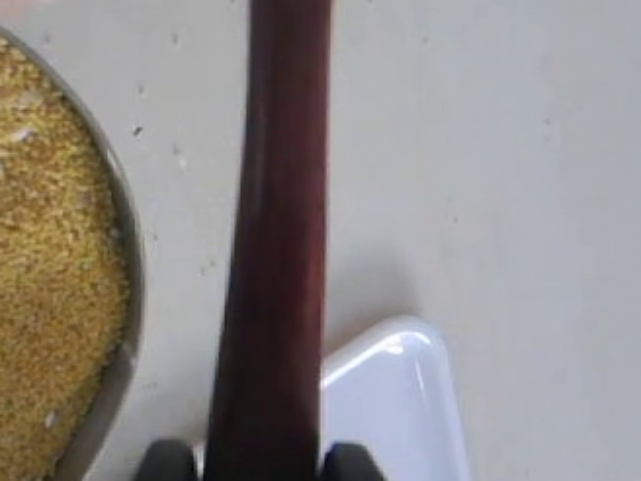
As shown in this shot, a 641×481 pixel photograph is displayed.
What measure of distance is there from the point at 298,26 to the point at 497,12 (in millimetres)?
286

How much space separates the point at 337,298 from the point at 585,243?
149 mm

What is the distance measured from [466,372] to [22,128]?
10.73 inches

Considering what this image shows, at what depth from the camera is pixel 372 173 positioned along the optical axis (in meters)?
0.362

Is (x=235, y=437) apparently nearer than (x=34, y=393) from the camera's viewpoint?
Yes

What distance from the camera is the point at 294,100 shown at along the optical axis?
0.357ft

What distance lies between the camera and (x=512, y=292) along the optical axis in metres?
0.436

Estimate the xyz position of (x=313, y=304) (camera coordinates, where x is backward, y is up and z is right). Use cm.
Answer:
(-11.1, -0.7, -0.1)

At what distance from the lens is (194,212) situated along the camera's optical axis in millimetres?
316

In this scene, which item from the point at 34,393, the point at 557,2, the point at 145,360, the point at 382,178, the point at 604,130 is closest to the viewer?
the point at 34,393

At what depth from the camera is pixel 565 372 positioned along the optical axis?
0.482 m

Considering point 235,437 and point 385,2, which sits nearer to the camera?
point 235,437

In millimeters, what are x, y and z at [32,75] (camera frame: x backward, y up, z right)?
(-205, 35, -62)

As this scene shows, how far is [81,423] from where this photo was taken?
9.30 inches

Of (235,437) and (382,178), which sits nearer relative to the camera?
(235,437)

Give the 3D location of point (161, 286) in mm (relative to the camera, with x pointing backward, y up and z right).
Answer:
(-317, -15, -53)

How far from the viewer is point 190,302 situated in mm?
326

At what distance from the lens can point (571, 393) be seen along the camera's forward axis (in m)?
0.490

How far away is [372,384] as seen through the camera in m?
0.394

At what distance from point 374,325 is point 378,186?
58mm

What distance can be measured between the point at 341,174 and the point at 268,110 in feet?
0.799

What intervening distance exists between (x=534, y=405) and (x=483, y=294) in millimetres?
83

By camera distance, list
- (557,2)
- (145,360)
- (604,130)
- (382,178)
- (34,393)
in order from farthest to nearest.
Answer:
(604,130) > (557,2) > (382,178) > (145,360) > (34,393)
